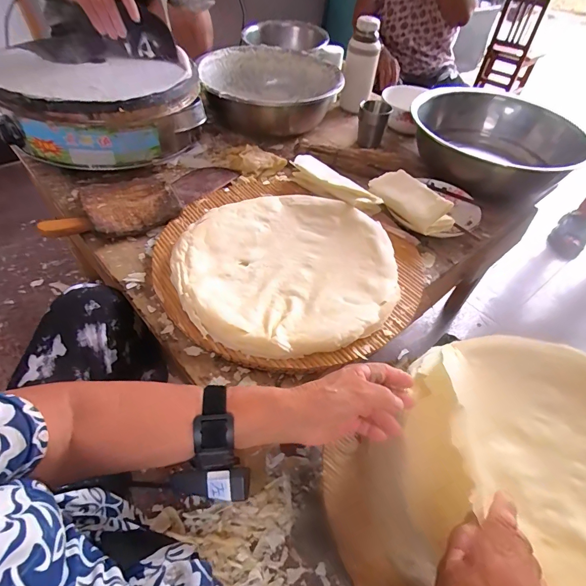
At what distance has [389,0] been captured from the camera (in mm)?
1428

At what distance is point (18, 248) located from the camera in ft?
4.237

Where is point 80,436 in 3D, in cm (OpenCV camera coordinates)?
(-17.2, 11.7, 29.3)

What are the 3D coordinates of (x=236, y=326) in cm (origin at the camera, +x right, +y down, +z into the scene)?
(-7.2, 4.3, 46.3)

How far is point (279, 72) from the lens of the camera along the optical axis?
1055 millimetres

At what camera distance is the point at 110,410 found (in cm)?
30.3

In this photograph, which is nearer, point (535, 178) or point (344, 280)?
point (344, 280)

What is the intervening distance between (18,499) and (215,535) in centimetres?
60.2

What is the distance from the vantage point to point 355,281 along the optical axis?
1.771 feet

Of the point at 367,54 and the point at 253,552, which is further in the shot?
the point at 367,54

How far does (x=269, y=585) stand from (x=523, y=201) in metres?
0.915

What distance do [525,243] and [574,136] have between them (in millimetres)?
1160

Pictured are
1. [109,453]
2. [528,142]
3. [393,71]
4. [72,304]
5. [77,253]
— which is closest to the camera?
[109,453]

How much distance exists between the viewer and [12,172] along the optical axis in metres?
1.610

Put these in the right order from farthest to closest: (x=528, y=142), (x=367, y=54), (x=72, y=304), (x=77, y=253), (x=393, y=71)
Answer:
(x=393, y=71) > (x=77, y=253) > (x=367, y=54) > (x=528, y=142) > (x=72, y=304)

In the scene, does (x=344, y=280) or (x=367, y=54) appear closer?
(x=344, y=280)

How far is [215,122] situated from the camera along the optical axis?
0.964 meters

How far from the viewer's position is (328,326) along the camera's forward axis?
47.3 cm

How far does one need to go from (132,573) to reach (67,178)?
706 millimetres

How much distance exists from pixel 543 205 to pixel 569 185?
11.8 centimetres

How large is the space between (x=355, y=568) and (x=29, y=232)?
1462 millimetres

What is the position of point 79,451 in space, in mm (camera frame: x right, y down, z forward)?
(-175, 131, 297)

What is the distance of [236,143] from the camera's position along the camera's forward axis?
0.866 m
